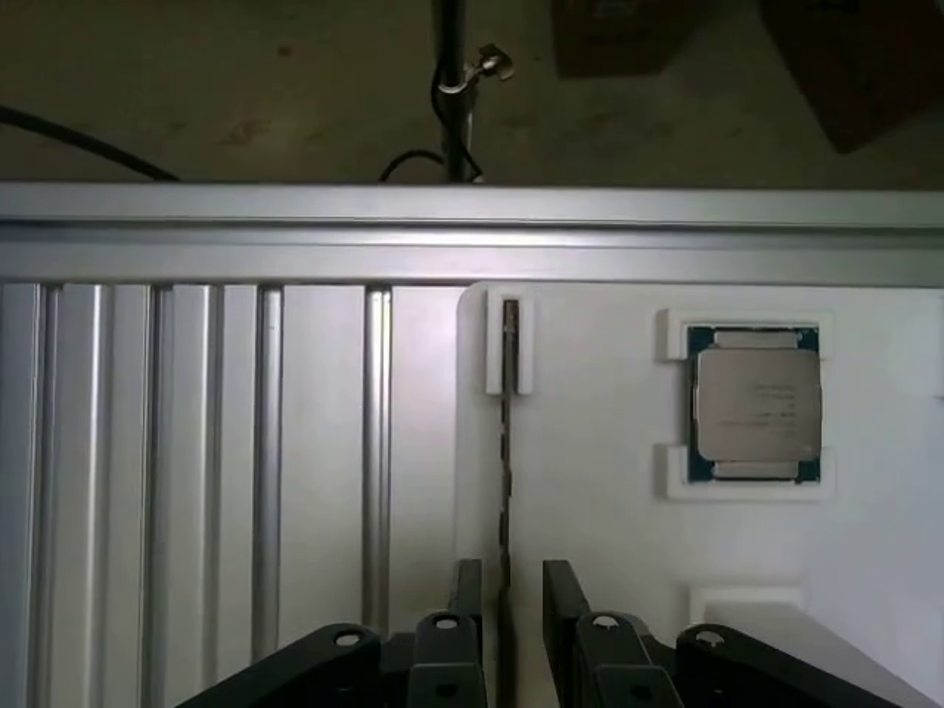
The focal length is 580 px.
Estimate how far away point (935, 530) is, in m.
0.204
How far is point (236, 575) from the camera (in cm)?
20.8
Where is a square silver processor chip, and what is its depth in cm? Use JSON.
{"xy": [758, 397], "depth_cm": 19.4}
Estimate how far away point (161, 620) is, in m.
0.207
